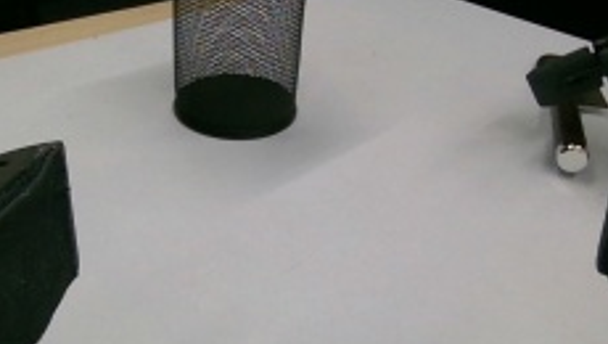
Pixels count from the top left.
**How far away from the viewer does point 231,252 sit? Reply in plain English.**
Along the camera's viewing axis, point 231,252 is 27.4 centimetres out.

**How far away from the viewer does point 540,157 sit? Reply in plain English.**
Along the camera's viewing axis, point 540,157 is 37.8 centimetres out.

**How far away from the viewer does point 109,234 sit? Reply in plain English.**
Along the camera's viewing axis, point 109,234 is 27.6 centimetres out.

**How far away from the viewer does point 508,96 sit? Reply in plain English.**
Along the camera's viewing axis, point 508,96 is 45.6 centimetres out.

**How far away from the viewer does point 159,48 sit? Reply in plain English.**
Along the camera's viewing axis, point 159,48 is 46.8 centimetres out.

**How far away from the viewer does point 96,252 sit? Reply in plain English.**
Along the camera's viewing axis, point 96,252 is 26.4 centimetres out.

